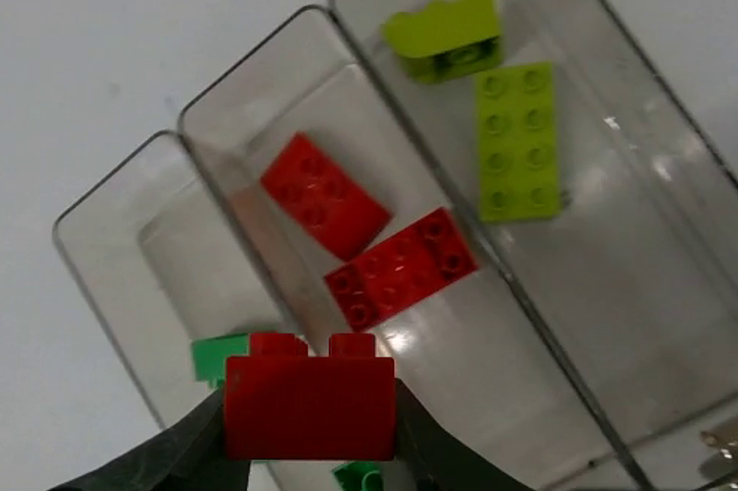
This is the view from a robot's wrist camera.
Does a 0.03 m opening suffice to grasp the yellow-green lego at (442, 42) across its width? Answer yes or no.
no
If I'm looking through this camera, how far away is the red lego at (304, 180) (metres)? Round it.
approximately 0.27 m
